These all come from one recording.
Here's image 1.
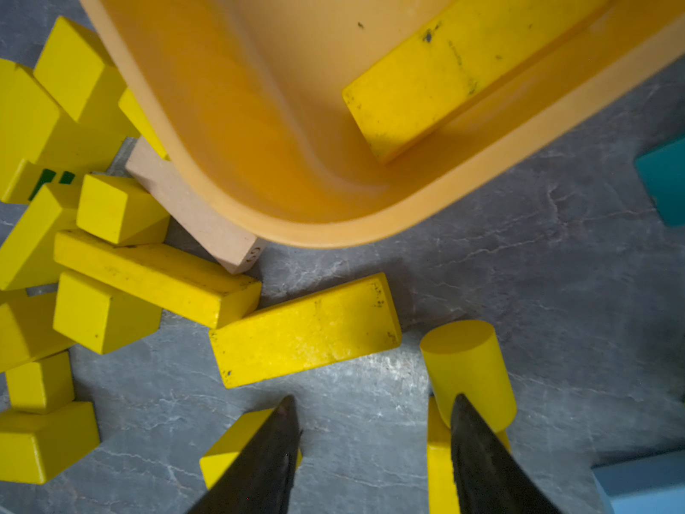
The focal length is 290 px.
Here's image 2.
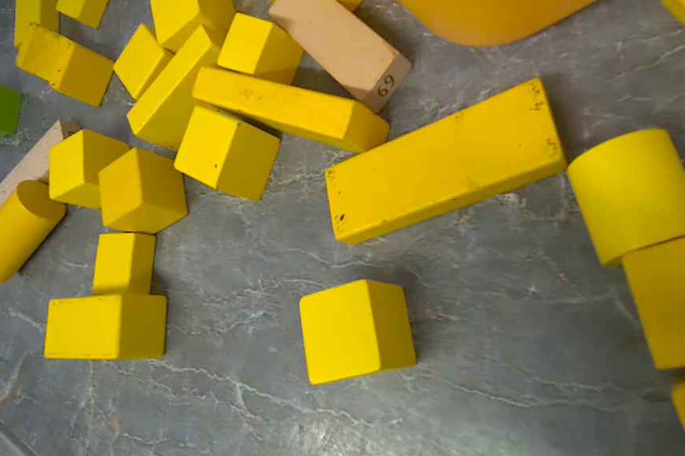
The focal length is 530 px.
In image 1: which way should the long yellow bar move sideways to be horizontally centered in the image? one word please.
right

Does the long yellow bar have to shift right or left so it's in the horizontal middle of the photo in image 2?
left

